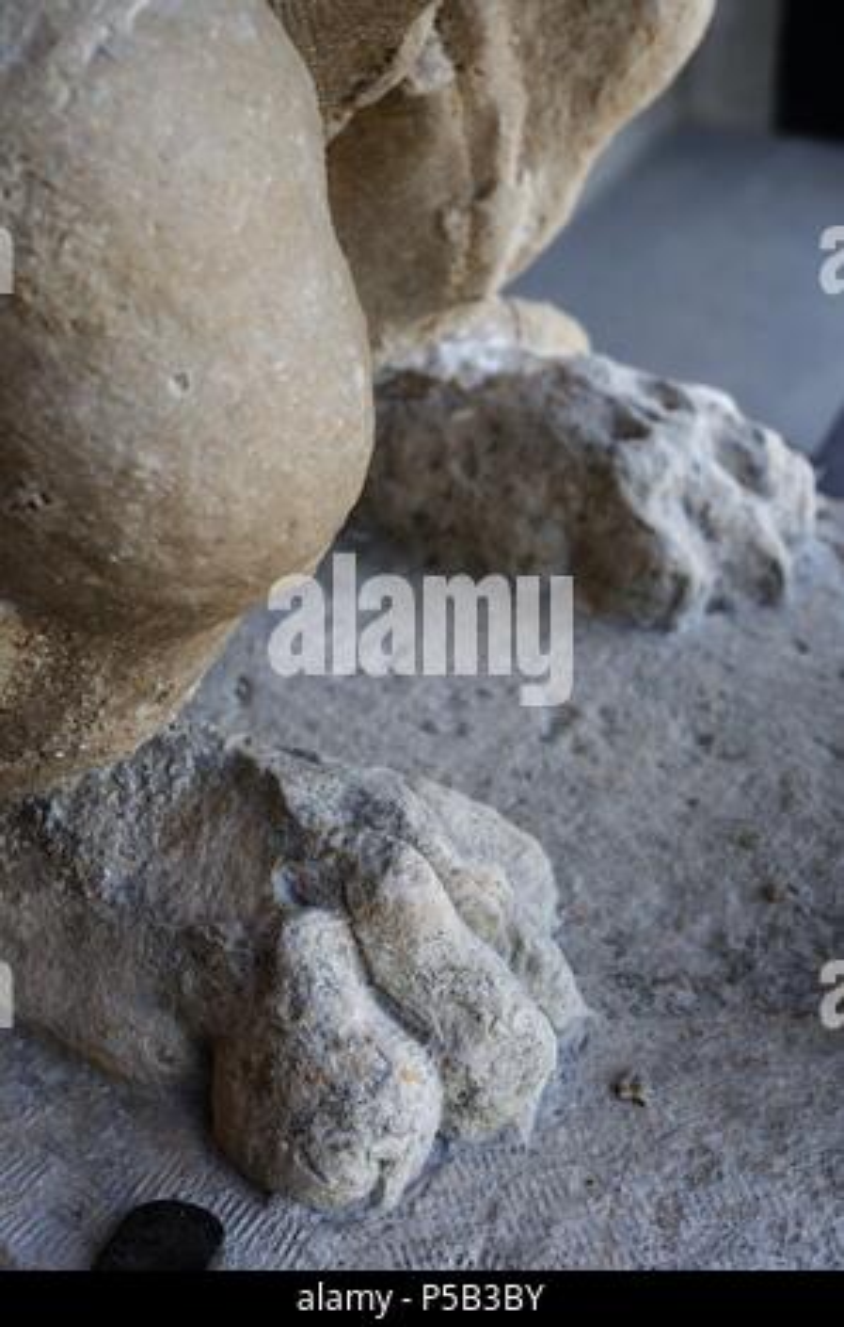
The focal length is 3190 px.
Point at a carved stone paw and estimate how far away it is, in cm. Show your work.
Pixel: (396, 986)
Endpoints: (328, 1201), (453, 794)
Size in the image = √((453 - 328)² + (1201 - 794)²) = 426 px
True size ≈ 19.0 cm
Distance = focal length × true size / size in the image = 3190 × 19.0 / 426 = 142.3 cm
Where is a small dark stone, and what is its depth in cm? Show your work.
Pixel: (165, 1240)
Endpoints: (100, 1255), (224, 1232)
Size in the image = √((224 - 100)² + (1255 - 1232)²) = 126 px
True size ≈ 5.5 cm
Distance = focal length × true size / size in the image = 3190 × 5.5 / 126 = 139.2 cm
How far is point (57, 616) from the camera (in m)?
1.327
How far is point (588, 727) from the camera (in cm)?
177.1
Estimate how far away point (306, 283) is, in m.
1.292
